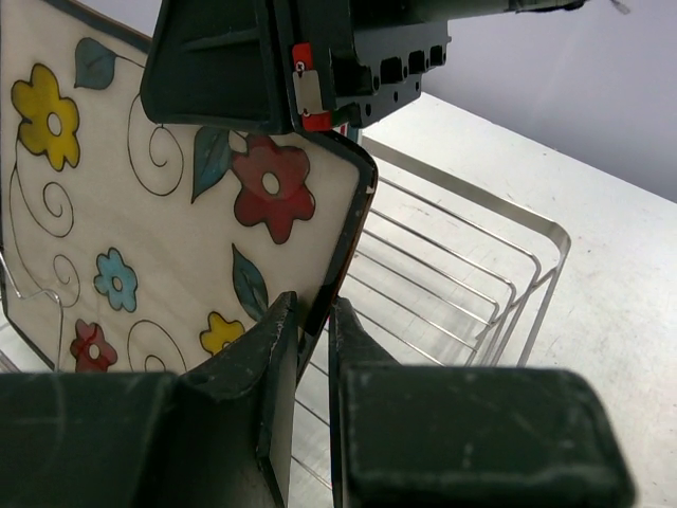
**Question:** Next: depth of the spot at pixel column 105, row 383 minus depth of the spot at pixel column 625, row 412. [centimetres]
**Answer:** -29.4 cm

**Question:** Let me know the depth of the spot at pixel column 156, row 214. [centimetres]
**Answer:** 18.0 cm

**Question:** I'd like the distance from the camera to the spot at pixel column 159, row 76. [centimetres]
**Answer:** 13.9 cm

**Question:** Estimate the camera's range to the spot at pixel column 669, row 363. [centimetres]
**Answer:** 36.5 cm

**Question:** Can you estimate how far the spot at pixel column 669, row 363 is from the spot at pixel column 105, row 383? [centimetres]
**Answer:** 46.7 cm

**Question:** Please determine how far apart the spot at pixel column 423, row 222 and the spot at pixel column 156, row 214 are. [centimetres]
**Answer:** 33.4 cm

